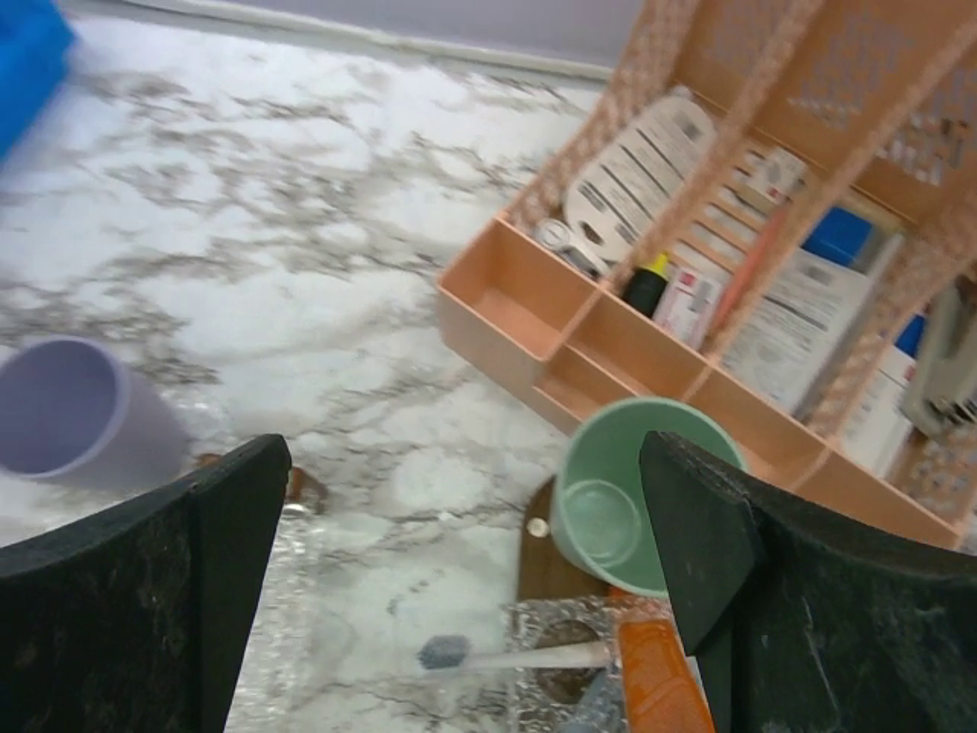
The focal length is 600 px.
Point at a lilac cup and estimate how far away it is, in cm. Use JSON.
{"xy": [86, 423], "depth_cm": 37.4}
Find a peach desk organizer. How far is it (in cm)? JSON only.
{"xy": [860, 84], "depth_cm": 42.9}
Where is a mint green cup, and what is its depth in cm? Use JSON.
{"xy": [599, 515], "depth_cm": 38.4}
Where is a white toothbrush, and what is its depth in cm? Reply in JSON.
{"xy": [446, 652], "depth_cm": 23.2}
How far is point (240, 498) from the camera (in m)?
0.118
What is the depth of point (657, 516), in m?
0.137
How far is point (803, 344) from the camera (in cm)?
43.7
